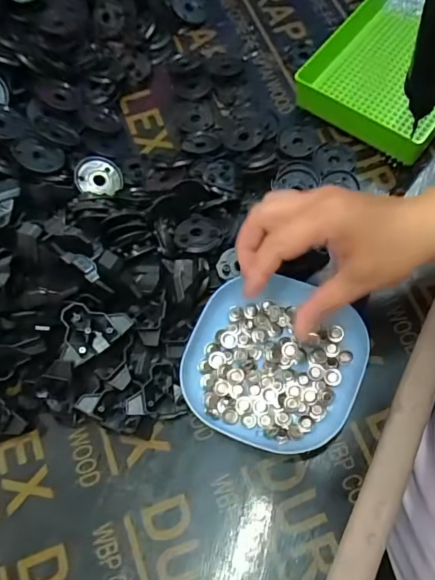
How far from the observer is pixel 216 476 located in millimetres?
343

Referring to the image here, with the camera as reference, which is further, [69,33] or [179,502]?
[69,33]

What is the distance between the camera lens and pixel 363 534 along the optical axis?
0.294m

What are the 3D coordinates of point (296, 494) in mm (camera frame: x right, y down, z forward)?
(63, 163, 326)

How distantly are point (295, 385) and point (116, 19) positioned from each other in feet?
1.530

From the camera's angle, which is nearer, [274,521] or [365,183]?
[274,521]

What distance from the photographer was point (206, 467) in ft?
1.136

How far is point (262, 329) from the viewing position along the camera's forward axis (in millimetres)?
387

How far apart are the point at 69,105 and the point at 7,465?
0.356 meters

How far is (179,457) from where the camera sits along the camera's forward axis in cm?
35.3

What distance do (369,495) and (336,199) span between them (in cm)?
22.0

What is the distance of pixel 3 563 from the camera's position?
13.24 inches

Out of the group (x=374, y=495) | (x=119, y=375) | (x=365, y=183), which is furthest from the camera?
(x=365, y=183)

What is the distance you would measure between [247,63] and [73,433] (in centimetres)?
43.9

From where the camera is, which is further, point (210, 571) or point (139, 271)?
point (139, 271)

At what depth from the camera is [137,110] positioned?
530mm

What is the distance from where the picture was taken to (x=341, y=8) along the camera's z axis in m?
0.575

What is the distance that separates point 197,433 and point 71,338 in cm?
12.6

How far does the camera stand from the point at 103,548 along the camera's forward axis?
33.1cm

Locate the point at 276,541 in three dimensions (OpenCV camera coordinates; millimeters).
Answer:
(45, 194, 312)

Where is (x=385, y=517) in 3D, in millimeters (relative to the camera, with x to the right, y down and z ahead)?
(125, 171, 296)

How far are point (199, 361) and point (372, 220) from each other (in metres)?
0.187

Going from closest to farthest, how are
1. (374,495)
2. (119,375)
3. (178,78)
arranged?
(374,495), (119,375), (178,78)
